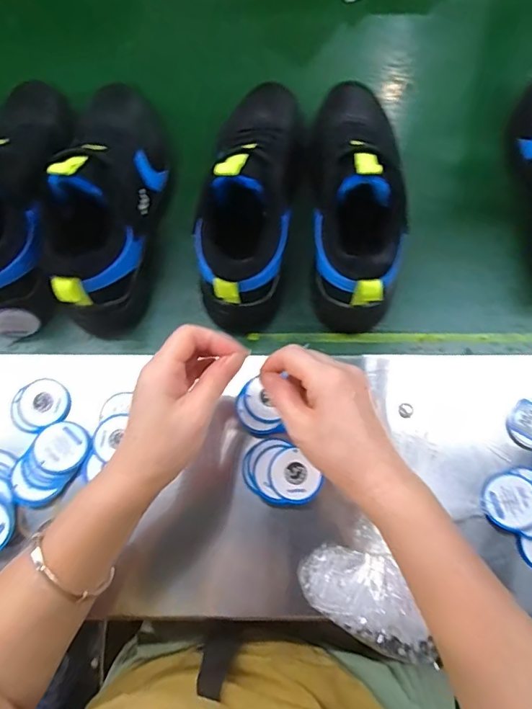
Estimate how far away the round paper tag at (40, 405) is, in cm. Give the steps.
Opposite edges: (11, 419), (68, 391)
Actual span parallel to the image plane ~ 6.2 cm
Span in pixels = sqrt((68 - 11)**2 + (419 - 391)**2) = 64 px
Focal length ~ 460 px
Depth = focal length * actual span / span in pixels = 460 * 6.2 / 64 = 44.6 cm
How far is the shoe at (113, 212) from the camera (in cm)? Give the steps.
Opposite edges: (117, 84), (91, 334)
Actual span parallel to the image plane ~ 25.9 cm
Span in pixels = sqrt((117 - 91)**2 + (334 - 84)**2) = 251 px
Depth = focal length * actual span / span in pixels = 460 * 25.9 / 251 = 47.5 cm
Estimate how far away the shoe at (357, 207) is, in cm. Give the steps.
Opposite edges: (357, 81), (361, 333)
Actual span parallel to the image plane ~ 25.9 cm
Span in pixels = sqrt((361 - 357)**2 + (333 - 81)**2) = 252 px
Depth = focal length * actual span / span in pixels = 460 * 25.9 / 252 = 47.3 cm
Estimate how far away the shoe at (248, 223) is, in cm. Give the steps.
Opposite edges: (265, 82), (226, 332)
Actual span parallel to the image plane ~ 26.1 cm
Span in pixels = sqrt((265 - 226)**2 + (332 - 82)**2) = 253 px
Depth = focal length * actual span / span in pixels = 460 * 26.1 / 253 = 47.5 cm
